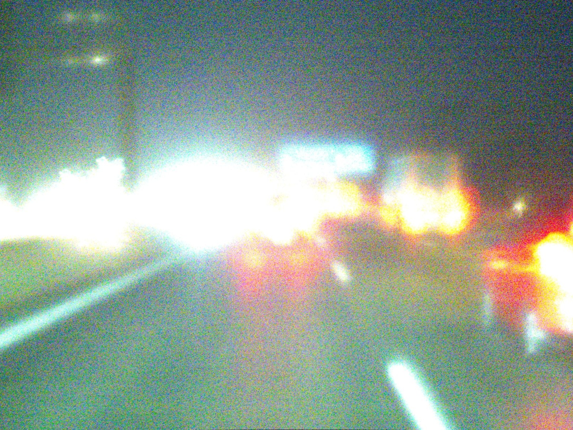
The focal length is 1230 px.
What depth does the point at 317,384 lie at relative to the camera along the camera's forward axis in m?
9.98

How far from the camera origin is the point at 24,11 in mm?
40514

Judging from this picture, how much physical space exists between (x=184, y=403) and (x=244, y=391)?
74 centimetres

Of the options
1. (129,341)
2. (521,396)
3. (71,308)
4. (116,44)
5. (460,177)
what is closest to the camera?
(521,396)

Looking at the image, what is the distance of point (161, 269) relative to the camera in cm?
2522

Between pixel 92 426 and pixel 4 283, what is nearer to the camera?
pixel 92 426

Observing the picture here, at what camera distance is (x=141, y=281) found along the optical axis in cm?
2259

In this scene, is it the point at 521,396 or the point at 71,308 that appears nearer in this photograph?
the point at 521,396

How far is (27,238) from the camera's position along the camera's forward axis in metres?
18.8

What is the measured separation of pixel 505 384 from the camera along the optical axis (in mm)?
10049

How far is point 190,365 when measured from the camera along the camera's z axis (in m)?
11.2

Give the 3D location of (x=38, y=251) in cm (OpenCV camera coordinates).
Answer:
(-394, 58, 1948)

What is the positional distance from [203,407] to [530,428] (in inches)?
93.0

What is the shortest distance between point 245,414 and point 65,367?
2.77 m

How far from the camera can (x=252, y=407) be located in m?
8.91

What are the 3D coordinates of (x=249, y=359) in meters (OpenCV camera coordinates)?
(-0.34, 1.33, 11.38)

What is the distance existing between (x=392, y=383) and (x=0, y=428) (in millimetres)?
3319

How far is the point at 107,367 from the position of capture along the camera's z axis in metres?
11.1

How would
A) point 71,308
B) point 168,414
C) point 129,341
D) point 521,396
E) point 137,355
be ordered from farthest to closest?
point 71,308 → point 129,341 → point 137,355 → point 521,396 → point 168,414

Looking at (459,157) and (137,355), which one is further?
(459,157)

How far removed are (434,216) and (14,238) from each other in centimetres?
4660

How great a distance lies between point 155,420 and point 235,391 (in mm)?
1470

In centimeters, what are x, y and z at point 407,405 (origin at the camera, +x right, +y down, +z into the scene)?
(88, 139, 901)
